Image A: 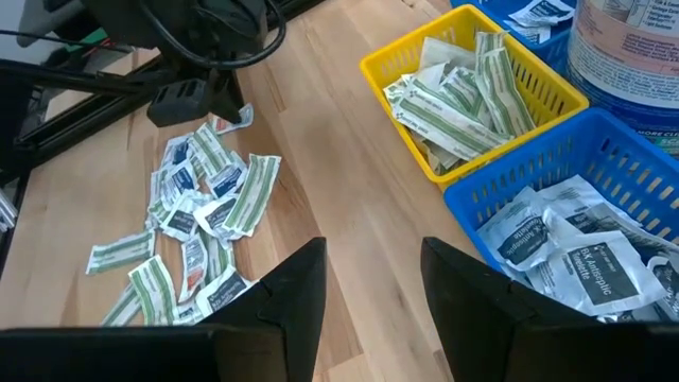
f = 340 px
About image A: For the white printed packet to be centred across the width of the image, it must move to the left.
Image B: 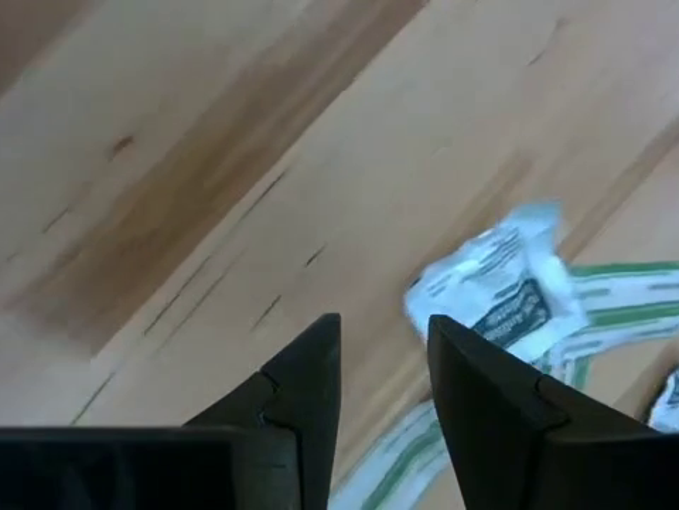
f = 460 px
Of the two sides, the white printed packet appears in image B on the right.
